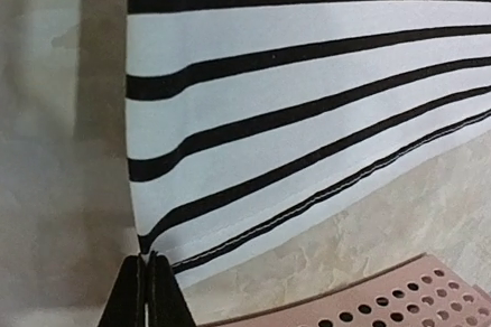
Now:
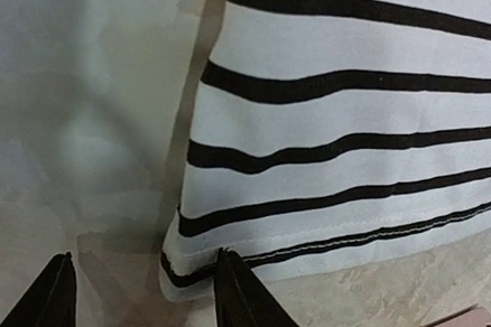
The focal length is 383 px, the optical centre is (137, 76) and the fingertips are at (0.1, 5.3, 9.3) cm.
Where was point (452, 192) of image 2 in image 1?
[371, 143]
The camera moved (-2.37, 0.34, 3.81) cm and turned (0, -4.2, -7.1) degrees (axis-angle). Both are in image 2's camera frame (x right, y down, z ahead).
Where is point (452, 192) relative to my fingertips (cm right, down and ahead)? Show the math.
In image 1: (371, 143)
Lens distortion: too large to triangulate
Depth ≈ 11.0 cm
Right of the camera ≈ 12.4 cm
Down from the camera ≈ 4.6 cm
From the fingertips = (right, down, depth) − fingertips = (12.4, 4.6, 11.0) − (0.1, 5.3, 9.3) = (12.3, -0.7, 1.7) cm
Would the fingertips close on that exact spot? no
